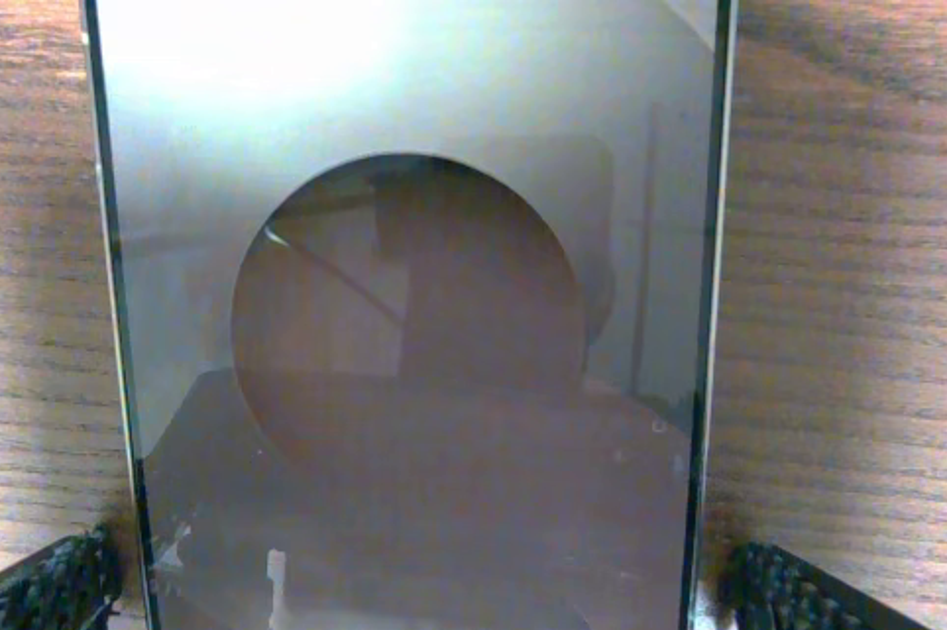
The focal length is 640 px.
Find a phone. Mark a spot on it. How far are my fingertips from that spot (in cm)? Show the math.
Where the fingertips would meet: pixel (430, 579), depth: about 9.5 cm
Phone: pixel (413, 177), depth: about 7.9 cm
Ahead = object depth - fingertip depth = 7.9 - 9.5 = -1.6 cm
Right of the fingertips: about -0.2 cm
Down from the fingertips: about -5.5 cm
Straight-line distance = sqrt(ahead^2 + right^2 + down^2) = sqrt((-1.6)^2 + (-0.2)^2 + (-5.5)^2) = 5.7 cm
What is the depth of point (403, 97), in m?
0.077
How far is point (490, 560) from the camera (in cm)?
8.8
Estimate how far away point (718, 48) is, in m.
0.082
